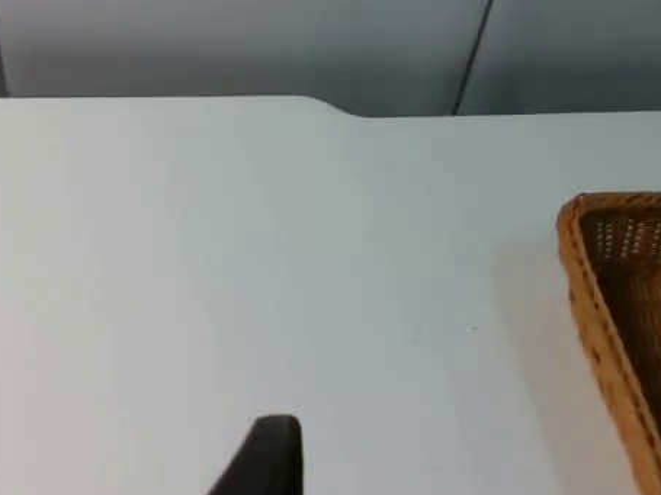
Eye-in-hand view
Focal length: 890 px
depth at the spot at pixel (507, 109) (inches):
33.3
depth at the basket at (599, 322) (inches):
22.0
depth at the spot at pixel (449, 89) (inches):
32.0
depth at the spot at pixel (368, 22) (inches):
29.2
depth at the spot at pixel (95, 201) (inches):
25.7
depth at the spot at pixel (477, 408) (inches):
22.8
